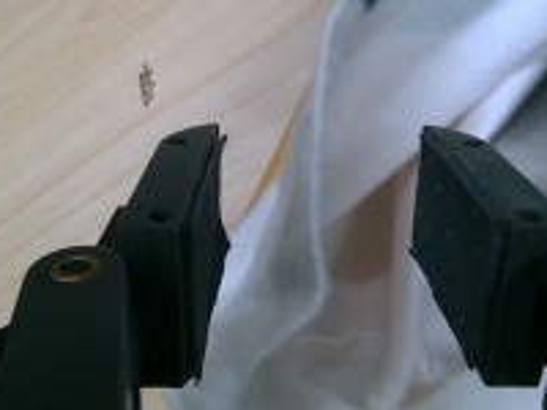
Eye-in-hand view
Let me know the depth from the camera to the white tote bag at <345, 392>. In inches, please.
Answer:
Around 6.3 inches.
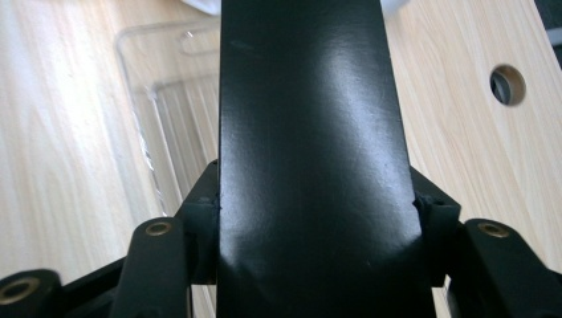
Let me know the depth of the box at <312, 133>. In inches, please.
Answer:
Around 3.2 inches.
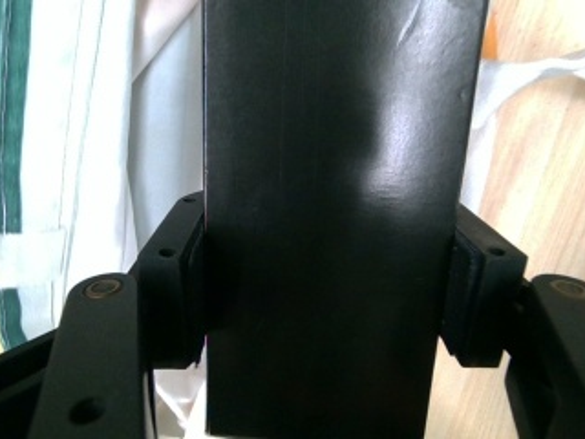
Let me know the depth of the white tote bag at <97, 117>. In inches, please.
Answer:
Around 6.8 inches.
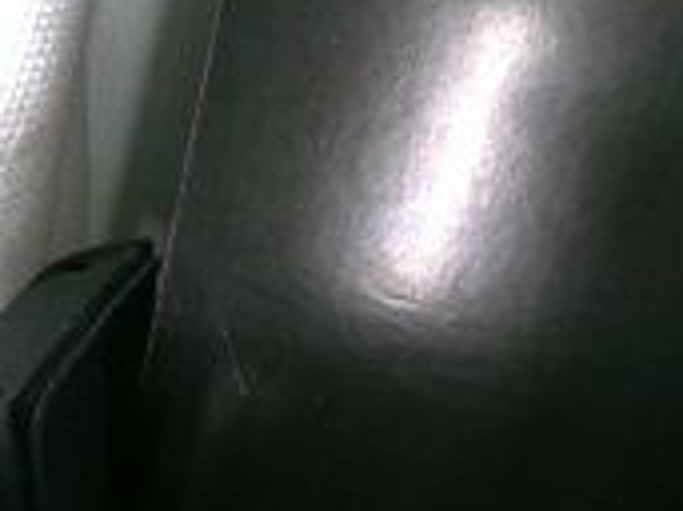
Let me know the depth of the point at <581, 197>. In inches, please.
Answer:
Around 2.4 inches.
